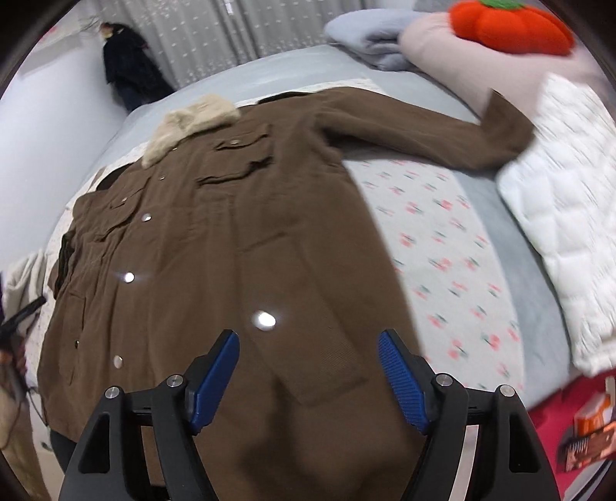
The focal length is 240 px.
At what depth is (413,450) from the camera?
0.104m

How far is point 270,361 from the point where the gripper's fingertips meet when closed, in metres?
0.040

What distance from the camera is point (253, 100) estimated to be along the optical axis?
51.3 cm

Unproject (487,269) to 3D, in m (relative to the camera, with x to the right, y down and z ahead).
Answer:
(0.170, -0.001, 0.179)

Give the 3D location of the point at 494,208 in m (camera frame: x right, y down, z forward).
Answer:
(0.216, -0.072, 0.208)

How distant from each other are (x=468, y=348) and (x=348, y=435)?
0.117 meters

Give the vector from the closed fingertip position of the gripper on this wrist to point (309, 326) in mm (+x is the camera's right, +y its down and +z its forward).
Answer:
(-1, 3, 34)

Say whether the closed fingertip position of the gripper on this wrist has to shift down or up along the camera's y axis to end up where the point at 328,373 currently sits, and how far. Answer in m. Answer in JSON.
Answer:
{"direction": "down", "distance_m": 0.031}

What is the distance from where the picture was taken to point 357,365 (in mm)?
145

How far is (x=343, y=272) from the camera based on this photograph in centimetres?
17.8

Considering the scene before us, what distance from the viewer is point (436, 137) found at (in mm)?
249

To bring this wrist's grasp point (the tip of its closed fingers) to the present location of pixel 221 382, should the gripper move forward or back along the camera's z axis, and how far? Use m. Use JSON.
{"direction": "back", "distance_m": 0.047}

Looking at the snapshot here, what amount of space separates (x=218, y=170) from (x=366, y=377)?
0.318 metres

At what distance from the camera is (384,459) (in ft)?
0.346

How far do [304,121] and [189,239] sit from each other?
231mm

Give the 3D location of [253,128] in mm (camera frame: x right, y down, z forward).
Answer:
(-96, -244, 349)

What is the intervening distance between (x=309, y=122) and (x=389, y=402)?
0.331 m

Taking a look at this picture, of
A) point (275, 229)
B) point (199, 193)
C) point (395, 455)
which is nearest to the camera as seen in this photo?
point (395, 455)

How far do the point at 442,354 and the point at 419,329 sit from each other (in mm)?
28

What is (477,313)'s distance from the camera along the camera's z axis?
0.164 metres

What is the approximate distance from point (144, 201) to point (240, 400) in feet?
1.203

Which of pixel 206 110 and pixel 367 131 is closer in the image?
pixel 367 131

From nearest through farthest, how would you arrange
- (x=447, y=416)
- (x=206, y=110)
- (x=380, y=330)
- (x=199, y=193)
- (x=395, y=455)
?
(x=447, y=416) → (x=395, y=455) → (x=380, y=330) → (x=199, y=193) → (x=206, y=110)

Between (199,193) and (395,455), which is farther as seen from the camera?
(199,193)

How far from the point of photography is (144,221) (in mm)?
287

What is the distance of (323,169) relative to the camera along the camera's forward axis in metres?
0.220

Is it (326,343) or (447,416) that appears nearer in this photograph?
(447,416)
